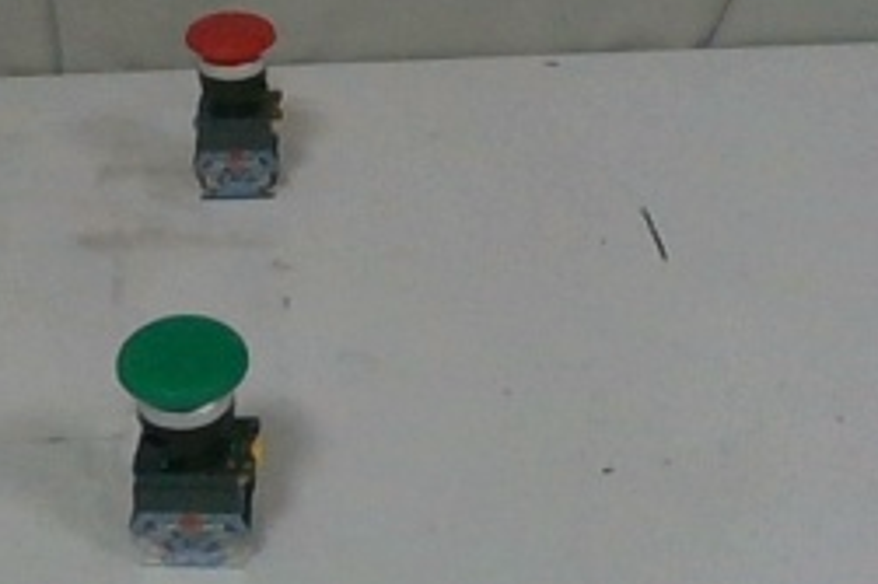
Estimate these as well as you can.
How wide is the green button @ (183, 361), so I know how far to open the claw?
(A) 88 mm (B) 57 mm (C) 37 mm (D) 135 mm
(C)
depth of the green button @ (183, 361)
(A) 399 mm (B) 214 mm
(A)
